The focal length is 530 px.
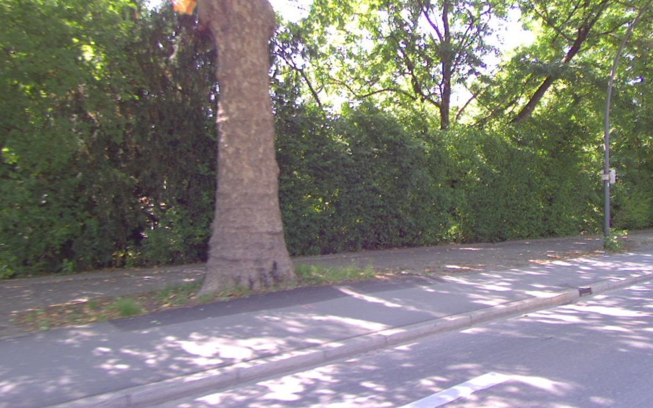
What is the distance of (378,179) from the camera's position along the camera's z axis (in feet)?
45.8

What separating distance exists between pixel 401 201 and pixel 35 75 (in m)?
9.30

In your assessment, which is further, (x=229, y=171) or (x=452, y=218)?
(x=452, y=218)

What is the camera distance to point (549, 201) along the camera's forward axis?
20.3m

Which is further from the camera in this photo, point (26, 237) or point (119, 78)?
point (26, 237)

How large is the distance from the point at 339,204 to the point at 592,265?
612 centimetres

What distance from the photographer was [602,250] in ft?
50.0

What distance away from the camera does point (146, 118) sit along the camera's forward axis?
10.1 metres

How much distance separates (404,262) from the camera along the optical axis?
480 inches

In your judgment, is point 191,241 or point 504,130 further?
point 504,130

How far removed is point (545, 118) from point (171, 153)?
44.5 feet

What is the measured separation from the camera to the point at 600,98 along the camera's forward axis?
60.1ft

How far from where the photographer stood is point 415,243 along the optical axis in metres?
15.6

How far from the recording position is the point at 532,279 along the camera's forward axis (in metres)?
9.71

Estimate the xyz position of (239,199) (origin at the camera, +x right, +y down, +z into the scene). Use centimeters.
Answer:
(-126, -6, 767)

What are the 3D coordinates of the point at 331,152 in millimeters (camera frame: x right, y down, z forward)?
(135, -1225, 12958)

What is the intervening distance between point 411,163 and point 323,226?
3.07m

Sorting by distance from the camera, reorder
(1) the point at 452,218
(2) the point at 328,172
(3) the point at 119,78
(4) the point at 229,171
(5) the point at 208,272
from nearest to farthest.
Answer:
(5) the point at 208,272
(4) the point at 229,171
(3) the point at 119,78
(2) the point at 328,172
(1) the point at 452,218

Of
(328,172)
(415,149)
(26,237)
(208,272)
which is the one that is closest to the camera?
(208,272)

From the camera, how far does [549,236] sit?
20.5 meters

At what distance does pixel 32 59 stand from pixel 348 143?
750cm

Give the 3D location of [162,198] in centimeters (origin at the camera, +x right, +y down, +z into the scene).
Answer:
(-326, -11, 1052)

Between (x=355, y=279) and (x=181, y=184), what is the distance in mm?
5209
